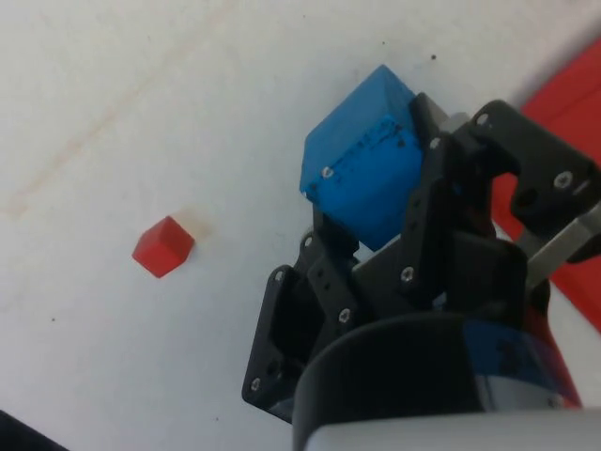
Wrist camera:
**Tell me if the small red block at (163, 248) would slide into a 9.5cm opening without touching the sides.**
yes

**distance from camera to the small red block at (163, 248) (centimetres)? Digits only.**
41.7

